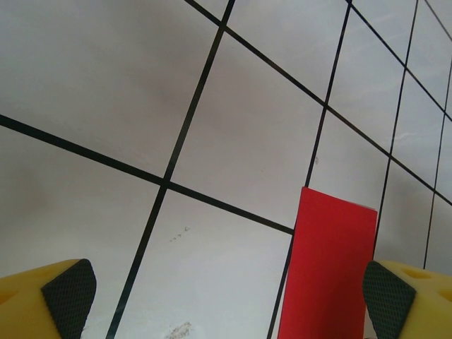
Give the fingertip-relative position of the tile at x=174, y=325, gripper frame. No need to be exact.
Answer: 28 millimetres left, 64 millimetres down, 24 millimetres forward
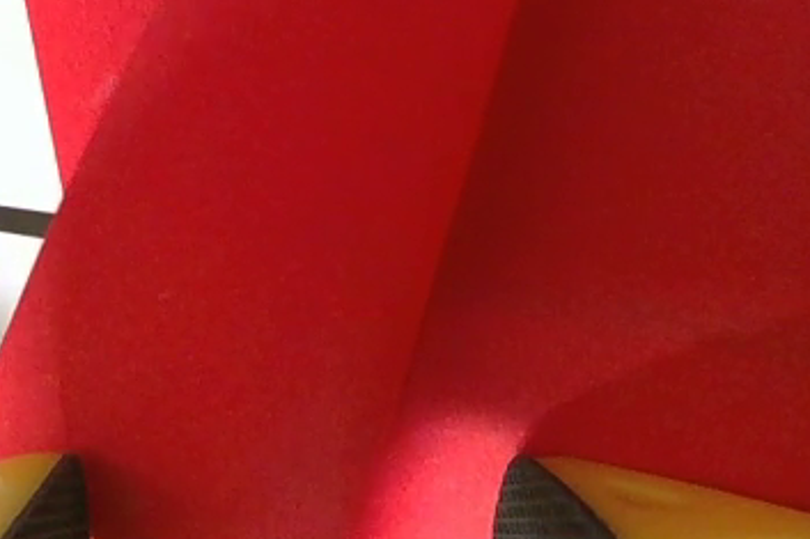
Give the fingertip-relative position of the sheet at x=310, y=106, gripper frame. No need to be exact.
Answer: 0 millimetres right, 42 millimetres up, 4 millimetres forward
